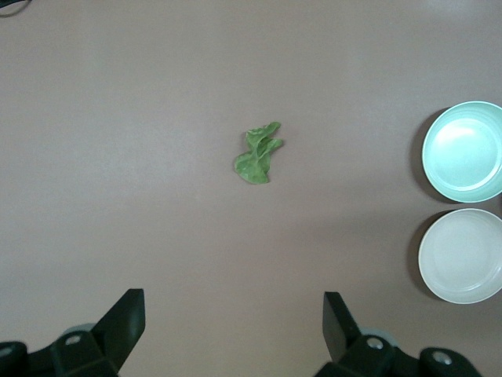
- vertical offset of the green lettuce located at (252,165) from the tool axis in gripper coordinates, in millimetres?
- Up by 76 mm.
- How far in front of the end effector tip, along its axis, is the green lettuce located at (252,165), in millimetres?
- About 442 mm.
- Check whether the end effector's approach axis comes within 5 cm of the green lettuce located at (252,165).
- No.
